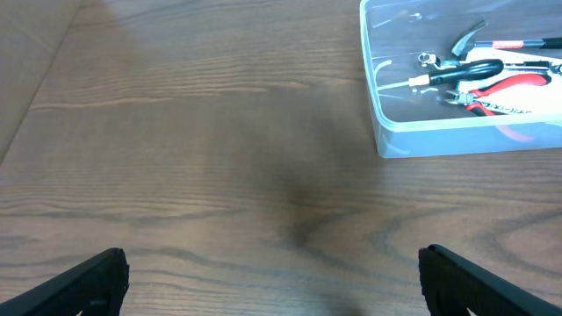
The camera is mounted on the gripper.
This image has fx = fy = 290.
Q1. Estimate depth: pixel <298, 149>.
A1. About 375 millimetres

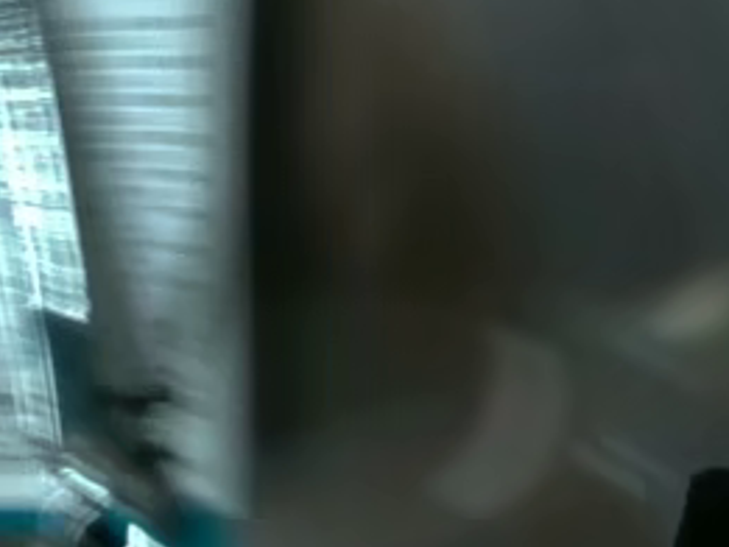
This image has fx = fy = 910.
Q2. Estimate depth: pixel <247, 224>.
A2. About 185 millimetres

